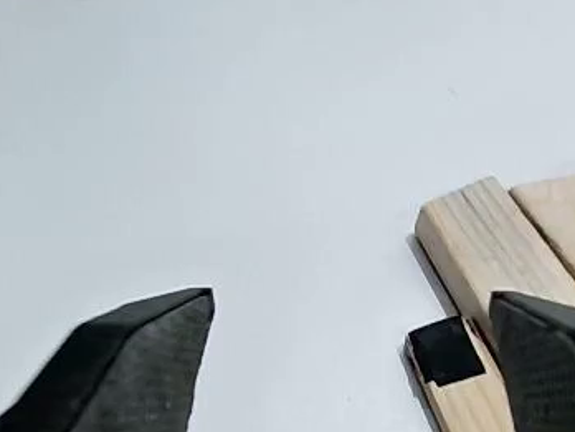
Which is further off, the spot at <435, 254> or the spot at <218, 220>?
The spot at <218, 220>
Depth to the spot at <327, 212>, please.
9.2 in
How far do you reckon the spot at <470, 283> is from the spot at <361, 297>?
1.8 in
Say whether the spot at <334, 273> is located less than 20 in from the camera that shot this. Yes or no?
Yes
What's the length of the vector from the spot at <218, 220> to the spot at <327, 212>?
2.0 in
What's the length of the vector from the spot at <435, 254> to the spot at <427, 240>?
0.3 in
